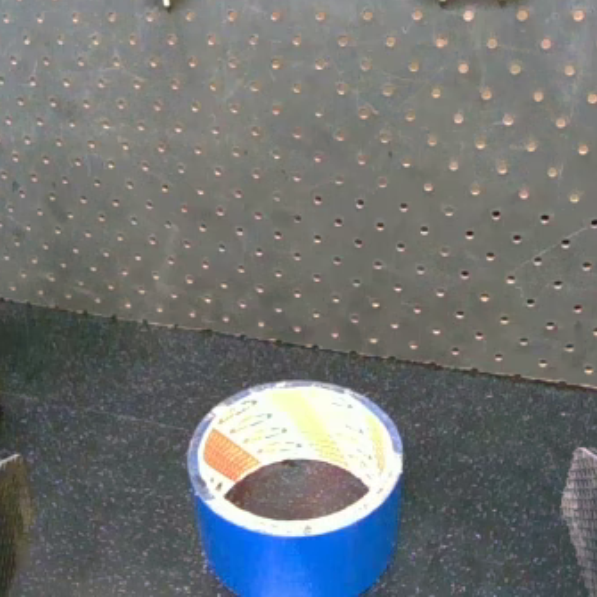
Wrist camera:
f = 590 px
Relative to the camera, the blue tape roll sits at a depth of 8.9 inches.
